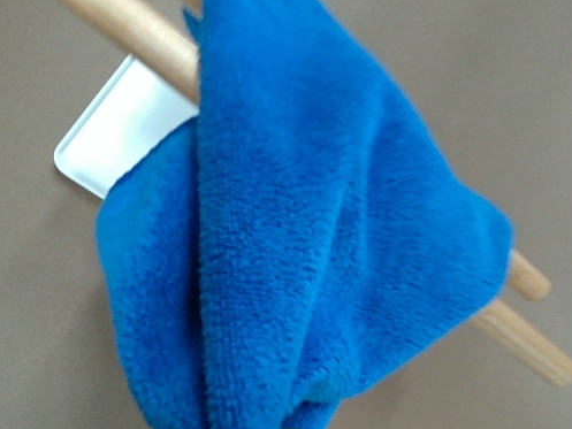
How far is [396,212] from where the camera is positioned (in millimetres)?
147

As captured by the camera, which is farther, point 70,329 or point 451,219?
point 70,329

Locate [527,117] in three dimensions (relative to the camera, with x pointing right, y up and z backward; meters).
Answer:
(0.200, 0.079, -0.375)

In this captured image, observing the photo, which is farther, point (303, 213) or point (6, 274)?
point (6, 274)

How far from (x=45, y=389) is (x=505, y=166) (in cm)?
35.5

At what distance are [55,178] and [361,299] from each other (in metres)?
0.186

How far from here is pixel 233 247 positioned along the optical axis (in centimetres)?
10.8

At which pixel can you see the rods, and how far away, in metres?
(126, 29), 0.130 metres

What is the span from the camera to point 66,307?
235mm

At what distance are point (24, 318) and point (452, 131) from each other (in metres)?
0.311

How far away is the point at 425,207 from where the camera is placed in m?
0.151

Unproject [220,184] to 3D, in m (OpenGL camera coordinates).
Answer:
(-0.017, 0.008, -0.115)

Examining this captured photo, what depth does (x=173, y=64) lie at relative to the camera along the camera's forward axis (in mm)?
134

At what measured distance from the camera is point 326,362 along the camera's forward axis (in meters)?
0.118

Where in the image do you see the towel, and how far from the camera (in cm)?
(298,250), 11.2 cm

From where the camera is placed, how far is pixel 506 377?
0.337 meters

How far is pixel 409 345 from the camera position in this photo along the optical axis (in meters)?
0.140

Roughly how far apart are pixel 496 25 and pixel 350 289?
0.331 metres
